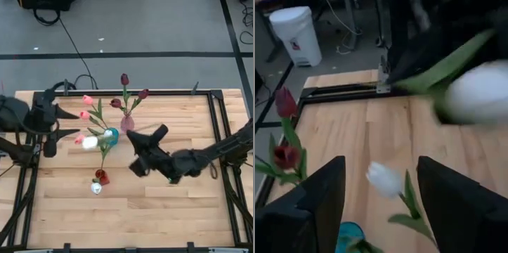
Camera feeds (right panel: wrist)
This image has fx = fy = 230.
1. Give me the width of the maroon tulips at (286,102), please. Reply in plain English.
The maroon tulips at (286,102) is approximately 0.1 ft in width.
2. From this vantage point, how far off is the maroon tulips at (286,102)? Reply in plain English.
In this image, the depth of the maroon tulips at (286,102) is roughly 1.2 ft.
